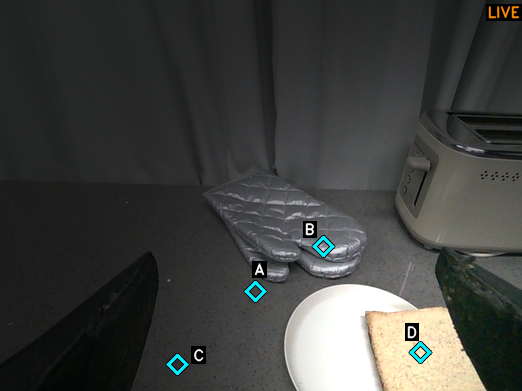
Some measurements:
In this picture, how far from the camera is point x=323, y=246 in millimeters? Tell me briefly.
475 millimeters or so.

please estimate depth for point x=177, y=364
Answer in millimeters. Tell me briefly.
Close to 362 millimeters.

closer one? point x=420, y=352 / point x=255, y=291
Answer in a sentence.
The closer one is point x=420, y=352.

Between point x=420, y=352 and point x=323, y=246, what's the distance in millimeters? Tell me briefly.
approx 173 millimeters

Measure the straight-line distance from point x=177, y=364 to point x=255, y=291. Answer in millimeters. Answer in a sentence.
I'd say 137 millimeters.

